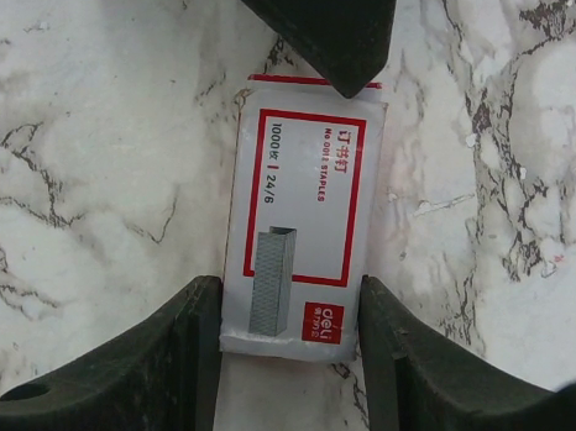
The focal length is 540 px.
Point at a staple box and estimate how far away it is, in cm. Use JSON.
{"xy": [305, 217], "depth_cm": 13.7}
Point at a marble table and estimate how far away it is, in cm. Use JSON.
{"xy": [5, 105], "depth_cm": 15.1}
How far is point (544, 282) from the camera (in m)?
0.15
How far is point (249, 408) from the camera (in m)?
0.16
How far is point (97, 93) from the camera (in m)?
0.15
